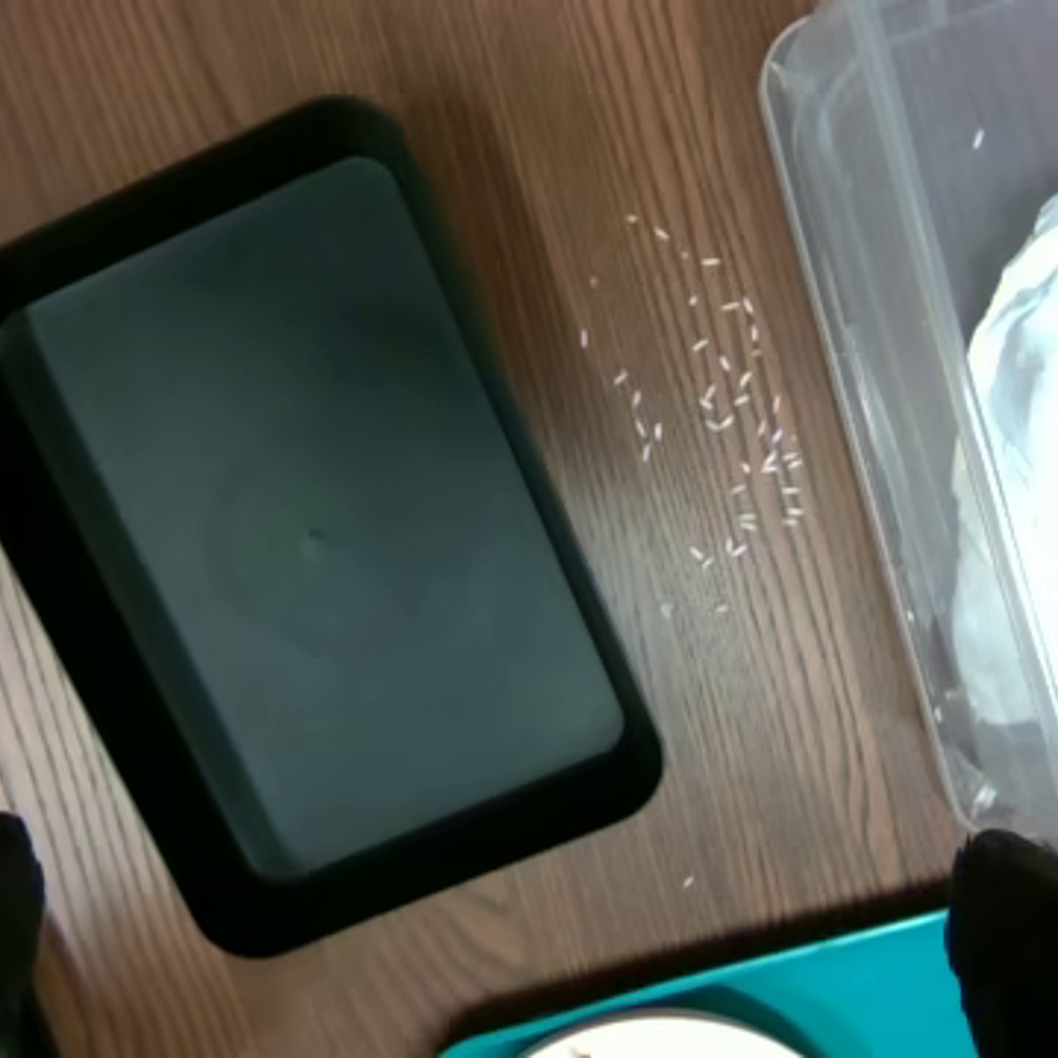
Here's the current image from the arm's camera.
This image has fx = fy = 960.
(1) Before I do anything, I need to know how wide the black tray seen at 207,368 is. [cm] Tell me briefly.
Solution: In reality, the black tray seen at 207,368 is 19.1 centimetres wide.
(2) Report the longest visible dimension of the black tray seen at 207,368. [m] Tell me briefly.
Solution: At full length, the black tray seen at 207,368 measures close to 0.285 metres.
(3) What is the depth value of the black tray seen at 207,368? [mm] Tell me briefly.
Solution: The black tray seen at 207,368 has a depth from the camera of 364 millimetres.
